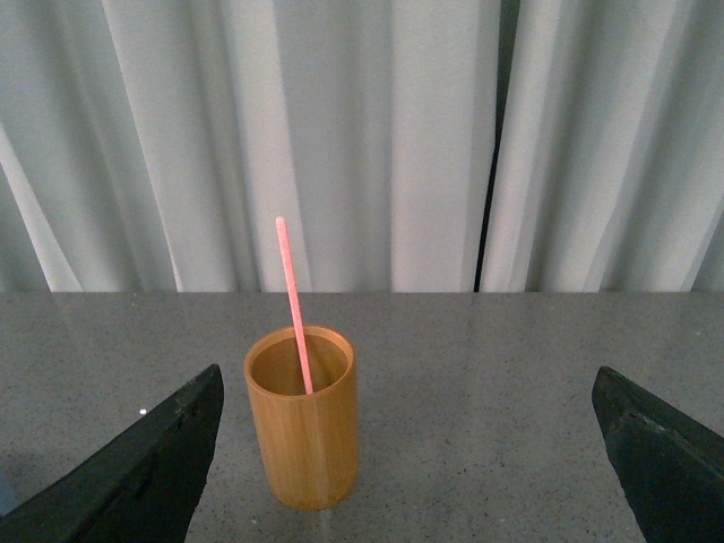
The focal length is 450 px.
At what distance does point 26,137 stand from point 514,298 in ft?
2.15

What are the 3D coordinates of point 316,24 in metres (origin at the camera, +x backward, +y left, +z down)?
(-0.477, 0.050, -0.270)

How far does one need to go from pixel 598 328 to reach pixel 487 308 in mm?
141

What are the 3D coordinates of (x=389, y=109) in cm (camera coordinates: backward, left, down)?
(-54.9, -3.3, -20.6)

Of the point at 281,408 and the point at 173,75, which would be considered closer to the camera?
the point at 281,408

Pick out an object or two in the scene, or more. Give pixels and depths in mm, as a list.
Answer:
- chopstick (295,306): 355 mm
- holder (304,436): 314 mm

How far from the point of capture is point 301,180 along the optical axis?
555mm

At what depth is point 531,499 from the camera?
1.211ft

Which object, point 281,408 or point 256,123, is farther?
point 256,123

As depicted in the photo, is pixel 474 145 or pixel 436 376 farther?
pixel 474 145

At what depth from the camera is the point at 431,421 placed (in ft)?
1.45

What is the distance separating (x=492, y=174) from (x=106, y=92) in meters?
0.51

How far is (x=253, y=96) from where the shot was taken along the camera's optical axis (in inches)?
20.15

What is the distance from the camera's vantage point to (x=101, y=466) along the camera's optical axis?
70mm

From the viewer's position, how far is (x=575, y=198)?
59.8 centimetres

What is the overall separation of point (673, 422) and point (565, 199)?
1.937ft

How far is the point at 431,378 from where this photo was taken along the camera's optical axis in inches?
19.49

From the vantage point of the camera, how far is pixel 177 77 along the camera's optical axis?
0.51 metres
